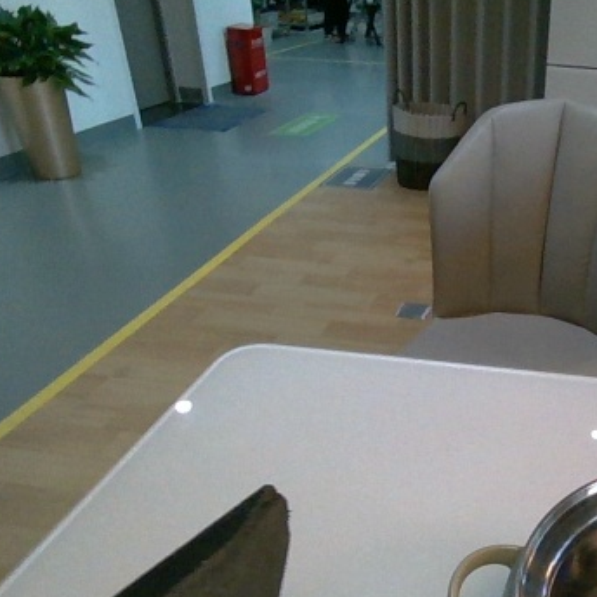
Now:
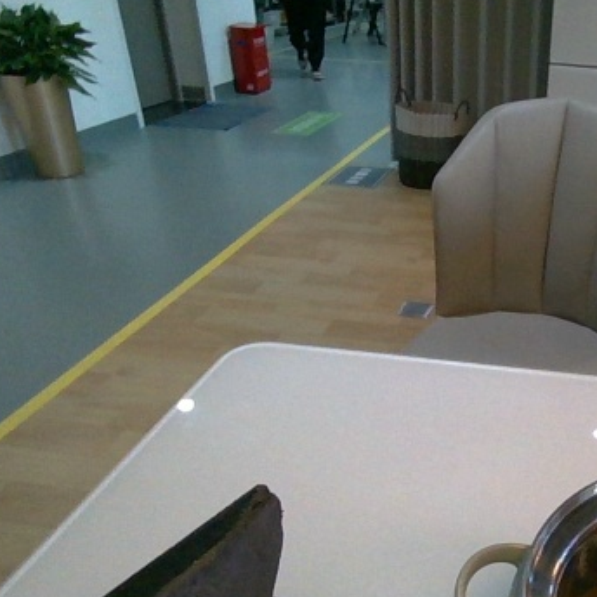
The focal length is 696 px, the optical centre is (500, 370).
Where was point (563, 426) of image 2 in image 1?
[558, 427]
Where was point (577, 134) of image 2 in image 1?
[573, 135]
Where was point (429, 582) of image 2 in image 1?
[424, 583]
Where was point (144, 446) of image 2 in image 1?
[140, 448]
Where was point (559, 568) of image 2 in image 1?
[552, 570]
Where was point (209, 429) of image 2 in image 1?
[206, 430]
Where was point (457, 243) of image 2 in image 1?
[454, 245]
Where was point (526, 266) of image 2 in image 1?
[523, 267]
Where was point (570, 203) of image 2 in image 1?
[566, 205]
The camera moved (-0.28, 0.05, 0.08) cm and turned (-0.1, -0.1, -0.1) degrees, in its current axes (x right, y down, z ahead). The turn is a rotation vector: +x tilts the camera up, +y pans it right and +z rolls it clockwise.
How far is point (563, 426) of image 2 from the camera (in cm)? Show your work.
In image 1: (558, 427)
Lens distortion: small
Corrected for the turn = (558, 427) rotated by (0.1, 0.1, 0.1) degrees = (559, 426)
Disparity in x = 559 - 563 = -4 px, too small to triangulate
Estimated depth ~ 73.9 cm
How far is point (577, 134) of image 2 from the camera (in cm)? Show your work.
In image 1: (573, 135)
Lens distortion: small
Corrected for the turn = (573, 135) rotated by (0.1, 0.1, 0.1) degrees = (575, 134)
Disparity in x = 575 - 577 = -2 px, too small to triangulate
Estimated depth ~ 142.0 cm
